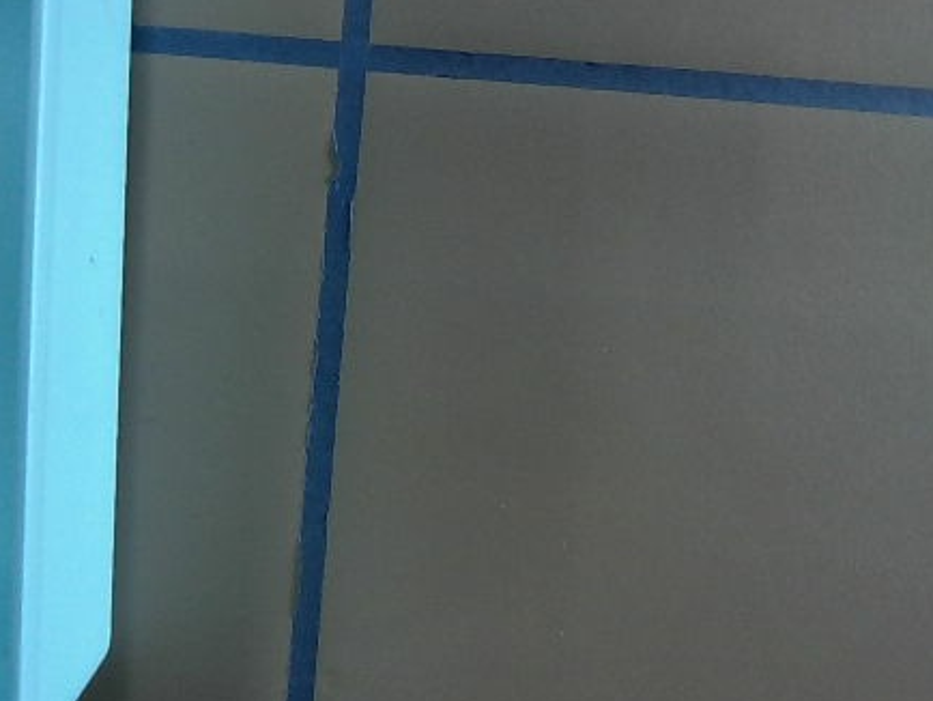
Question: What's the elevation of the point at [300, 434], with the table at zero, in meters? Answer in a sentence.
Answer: Its height is 0.00 metres.

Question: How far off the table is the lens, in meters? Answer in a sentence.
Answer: It's 0.37 metres up.

